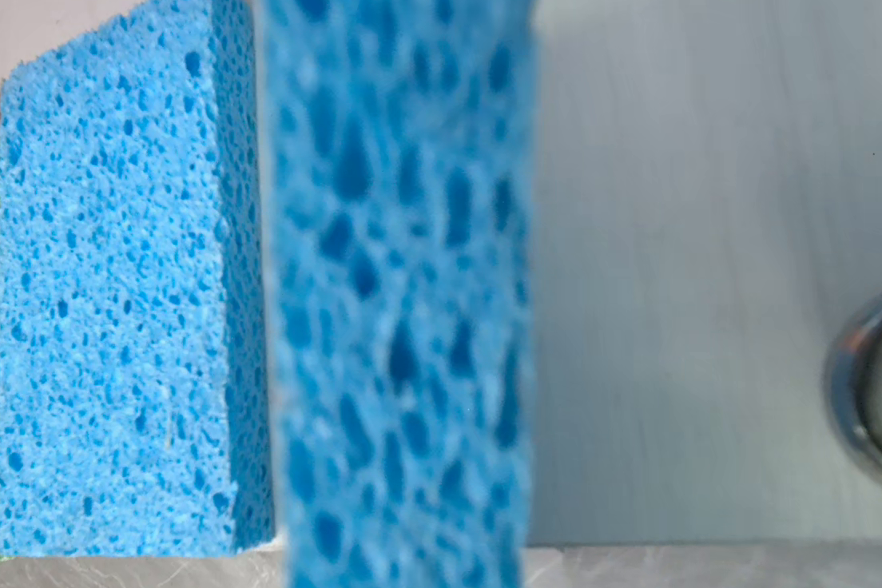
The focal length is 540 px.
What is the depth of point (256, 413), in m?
0.127
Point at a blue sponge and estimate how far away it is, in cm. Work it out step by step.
Pixel: (133, 412)
Endpoints: (113, 20), (135, 554)
Size in the image = sqrt((135 - 113)**2 + (554 - 20)**2) = 534 px
True size ~ 12.8 cm
Distance = focal length * true size / size in the image = 540 * 12.8 / 534 = 12.9 cm
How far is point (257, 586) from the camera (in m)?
0.200
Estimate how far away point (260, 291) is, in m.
0.134
